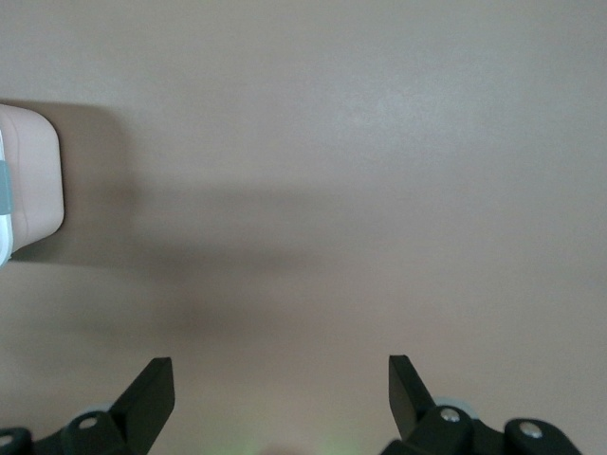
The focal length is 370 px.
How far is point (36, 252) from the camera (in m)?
0.606
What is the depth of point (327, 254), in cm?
57.3
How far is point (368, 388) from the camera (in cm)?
61.9
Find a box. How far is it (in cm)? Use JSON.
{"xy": [33, 180], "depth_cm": 48.4}
